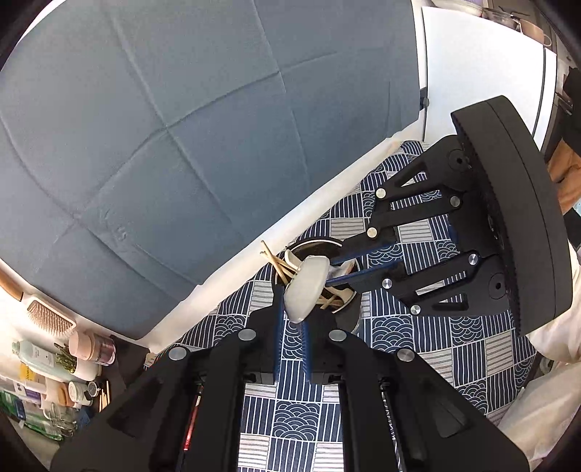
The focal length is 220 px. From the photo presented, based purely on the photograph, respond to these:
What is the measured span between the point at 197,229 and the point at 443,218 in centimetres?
52.5

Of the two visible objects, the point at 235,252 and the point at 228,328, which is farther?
the point at 235,252

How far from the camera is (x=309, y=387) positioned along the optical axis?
11.98 inches

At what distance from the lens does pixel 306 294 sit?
0.109 meters

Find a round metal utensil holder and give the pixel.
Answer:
[319, 249]

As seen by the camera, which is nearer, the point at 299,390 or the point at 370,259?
the point at 299,390

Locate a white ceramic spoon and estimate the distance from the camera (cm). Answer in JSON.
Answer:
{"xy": [305, 290], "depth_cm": 11.1}

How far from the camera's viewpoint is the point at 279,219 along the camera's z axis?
521mm

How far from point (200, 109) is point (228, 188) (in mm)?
152

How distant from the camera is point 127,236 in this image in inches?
11.73

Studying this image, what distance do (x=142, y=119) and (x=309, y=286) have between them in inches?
11.77

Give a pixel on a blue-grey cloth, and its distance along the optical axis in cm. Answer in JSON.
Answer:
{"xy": [163, 126], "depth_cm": 24.9}

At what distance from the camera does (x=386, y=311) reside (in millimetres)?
346

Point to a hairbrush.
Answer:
(51, 318)

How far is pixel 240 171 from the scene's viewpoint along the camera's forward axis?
1.237ft

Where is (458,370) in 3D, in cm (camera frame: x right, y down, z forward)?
(28.3, 22.6, 24.3)

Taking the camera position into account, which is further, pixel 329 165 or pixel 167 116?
pixel 329 165

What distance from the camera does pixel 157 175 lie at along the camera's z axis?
28.4 centimetres

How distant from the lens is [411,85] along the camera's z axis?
54.8 centimetres

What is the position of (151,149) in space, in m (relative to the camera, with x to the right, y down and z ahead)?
(-0.195, -0.123, 0.256)
